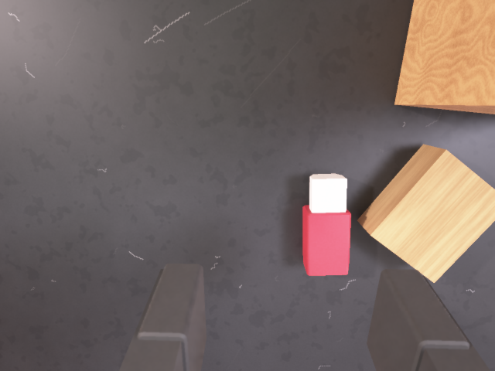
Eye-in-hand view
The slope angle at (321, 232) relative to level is 0 degrees.
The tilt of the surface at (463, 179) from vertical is 90 degrees.
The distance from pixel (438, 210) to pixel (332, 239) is 4cm.
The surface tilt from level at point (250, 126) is 0 degrees.
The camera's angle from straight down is 13 degrees.
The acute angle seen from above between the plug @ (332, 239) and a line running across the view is 88 degrees.
